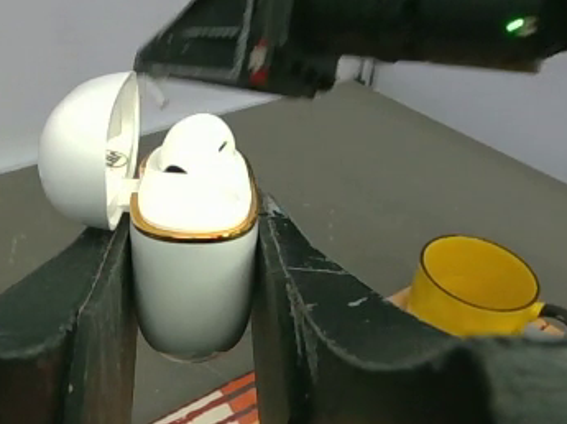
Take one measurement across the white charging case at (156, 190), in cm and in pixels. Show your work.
True span ~ 5.3 cm
Edges: (82, 85), (248, 320)
Span in the image = sqrt((248 - 82)**2 + (320 - 85)**2) = 288 px
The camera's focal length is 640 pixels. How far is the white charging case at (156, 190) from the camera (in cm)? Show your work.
Distance from the camera = focal length * true span / span in the image = 640 * 5.3 / 288 = 11.8 cm
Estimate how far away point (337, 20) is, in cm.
30.0
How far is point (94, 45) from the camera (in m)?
0.790
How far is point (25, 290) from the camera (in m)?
0.089
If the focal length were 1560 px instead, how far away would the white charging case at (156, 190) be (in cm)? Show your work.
Distance from the camera = focal length * true span / span in the image = 1560 * 5.3 / 288 = 28.7 cm
